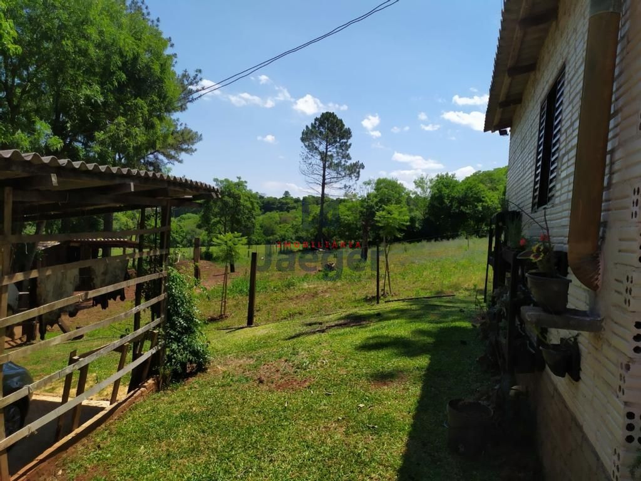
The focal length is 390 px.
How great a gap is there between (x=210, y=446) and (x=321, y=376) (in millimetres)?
1879

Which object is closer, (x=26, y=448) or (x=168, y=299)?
(x=26, y=448)

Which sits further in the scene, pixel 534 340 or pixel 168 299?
pixel 168 299

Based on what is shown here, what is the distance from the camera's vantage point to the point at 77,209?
5.51m

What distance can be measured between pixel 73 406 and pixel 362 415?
9.56 ft

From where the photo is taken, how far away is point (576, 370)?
239 centimetres

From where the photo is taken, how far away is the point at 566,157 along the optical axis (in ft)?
9.87

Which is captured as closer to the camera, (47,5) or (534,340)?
(534,340)

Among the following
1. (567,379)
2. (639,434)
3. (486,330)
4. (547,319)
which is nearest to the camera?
(639,434)

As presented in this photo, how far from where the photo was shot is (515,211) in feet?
17.5

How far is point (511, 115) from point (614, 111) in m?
5.39

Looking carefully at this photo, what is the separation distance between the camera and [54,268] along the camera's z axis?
3.59m

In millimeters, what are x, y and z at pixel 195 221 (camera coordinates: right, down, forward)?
(-16282, -2489, 51281)

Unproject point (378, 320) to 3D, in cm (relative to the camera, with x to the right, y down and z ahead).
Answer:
(127, 177, 865)

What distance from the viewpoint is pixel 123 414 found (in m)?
4.64

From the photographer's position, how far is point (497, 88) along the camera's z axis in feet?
17.9

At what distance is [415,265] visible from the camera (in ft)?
58.4

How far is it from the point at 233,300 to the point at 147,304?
9.50 metres

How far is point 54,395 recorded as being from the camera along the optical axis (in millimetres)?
5570

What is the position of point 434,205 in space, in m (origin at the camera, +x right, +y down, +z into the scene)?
(9.84, -2.99, 33.88)

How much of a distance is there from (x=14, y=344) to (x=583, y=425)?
10.0m

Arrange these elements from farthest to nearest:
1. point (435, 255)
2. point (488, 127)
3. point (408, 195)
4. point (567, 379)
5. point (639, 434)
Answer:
1. point (408, 195)
2. point (435, 255)
3. point (488, 127)
4. point (567, 379)
5. point (639, 434)

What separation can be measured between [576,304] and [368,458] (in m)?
2.10
